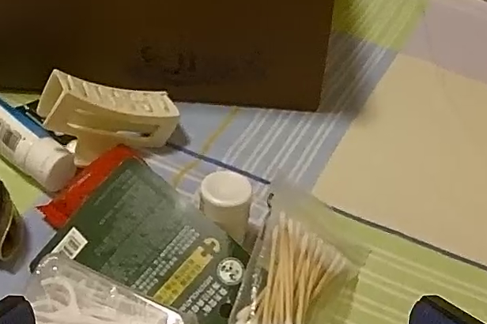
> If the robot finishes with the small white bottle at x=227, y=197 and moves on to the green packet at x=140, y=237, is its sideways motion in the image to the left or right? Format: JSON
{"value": "left"}
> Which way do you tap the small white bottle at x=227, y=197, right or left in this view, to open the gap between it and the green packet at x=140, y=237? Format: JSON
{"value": "right"}
